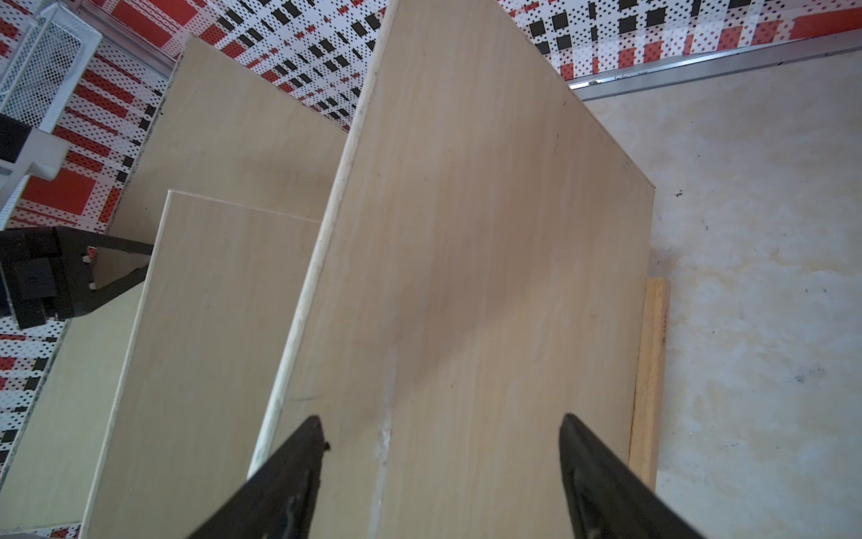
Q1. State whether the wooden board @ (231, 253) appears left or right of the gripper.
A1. Left, that's it.

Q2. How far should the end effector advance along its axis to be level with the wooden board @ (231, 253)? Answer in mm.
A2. 177 mm ahead.

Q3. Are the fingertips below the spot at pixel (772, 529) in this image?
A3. No.

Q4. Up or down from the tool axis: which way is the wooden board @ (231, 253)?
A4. It's down in the gripper's frame.

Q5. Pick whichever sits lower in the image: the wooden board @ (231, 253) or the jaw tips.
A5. In the image, the jaw tips appear lower than the wooden board @ (231, 253).

